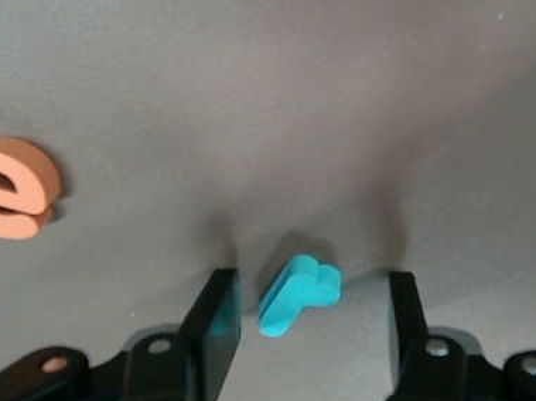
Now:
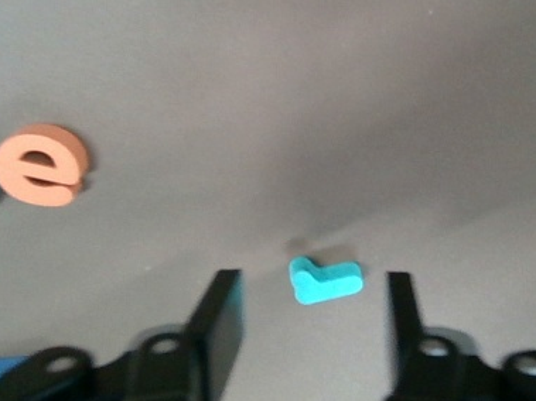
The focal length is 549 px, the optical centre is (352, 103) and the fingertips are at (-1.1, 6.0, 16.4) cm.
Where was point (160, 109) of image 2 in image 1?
[148, 124]
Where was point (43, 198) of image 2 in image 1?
[2, 228]
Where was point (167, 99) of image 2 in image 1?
[157, 113]
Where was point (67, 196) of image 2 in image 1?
[31, 228]
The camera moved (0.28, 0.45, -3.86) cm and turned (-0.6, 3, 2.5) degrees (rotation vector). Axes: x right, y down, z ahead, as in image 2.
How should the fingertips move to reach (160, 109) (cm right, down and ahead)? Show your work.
Match in image 1: (148, 124)
Lens distortion: small
With the camera's turn undone = (148, 124) rotated by (0.6, -3, -2.5) degrees = (116, 128)
Shift in x = 116 - 160 = -44 px
Pixels from centre = 116 - 352 = -236 px
Depth = (focal length · move right - pixels from centre · move ahead) / shift = (549 · 0.28 - (-236) · (-3.86)) / (-44) = (153.72 - 910.96) / (-44) = -757.24 / (-44) = 17.2 cm
Right of the camera = (x - centre x) · depth / focal length = (160 - 352) · 17.2 / 549 = -6.0 cm
Down from the camera = (y - centre y) · depth / focal length = (109 - 103) · 17.2 / 549 = 0.2 cm
Offset = (right, down, depth) - fingertips = (-6.0, 0.2, 17.2) - (-1.1, 6.0, 16.4) = (-4.9, -5.8, 0.8) cm
Between the fingers? no
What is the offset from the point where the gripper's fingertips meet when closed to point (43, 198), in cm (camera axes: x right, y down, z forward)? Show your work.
Match in image 1: (2, 228)
Lens distortion: small
With the camera's turn undone = (2, 228) rotated by (0.6, -3, -2.5) degrees = (-33, 243)
Shift in x = -33 - 43 = -76 px
Pixels from centre = -33 - 352 = -385 px
Depth = (focal length · move right - pixels from centre · move ahead) / shift = (549 · 0.28 - (-385) · (-3.86)) / (-76) = (153.72 - 1486.1) / (-76) = -1332.38 / (-76) = 17.5 cm
Right of the camera = (x - centre x) · depth / focal length = (43 - 352) · 17.5 / 549 = -9.8 cm
Down from the camera = (y - centre y) · depth / focal length = (198 - 103) · 17.5 / 549 = 3.0 cm
Offset = (right, down, depth) - fingertips = (-9.8, 3.0, 17.5) - (-1.1, 6.0, 16.4) = (-8.7, -3.0, 1.1) cm
Between the fingers? no
